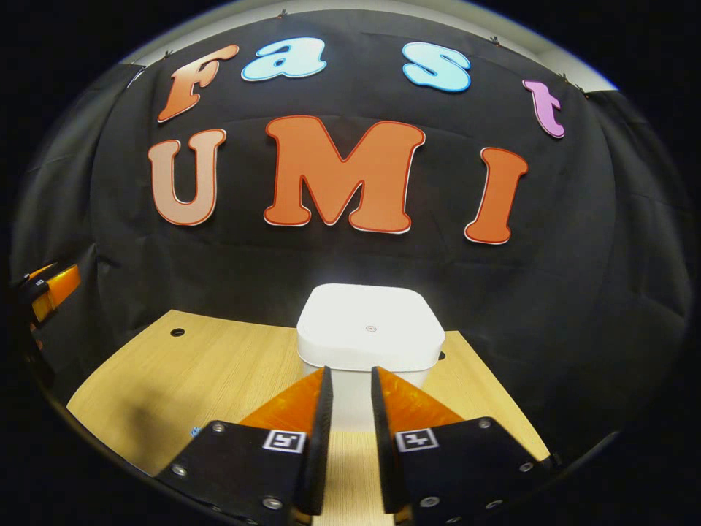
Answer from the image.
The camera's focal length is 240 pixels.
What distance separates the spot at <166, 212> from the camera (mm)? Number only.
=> 513
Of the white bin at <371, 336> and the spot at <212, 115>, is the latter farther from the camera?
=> yes
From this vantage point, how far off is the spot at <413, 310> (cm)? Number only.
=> 35.4
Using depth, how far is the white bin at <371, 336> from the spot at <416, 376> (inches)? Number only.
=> 3.6
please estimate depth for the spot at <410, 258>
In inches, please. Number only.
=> 23.1
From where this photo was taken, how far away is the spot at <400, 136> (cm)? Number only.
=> 44.6
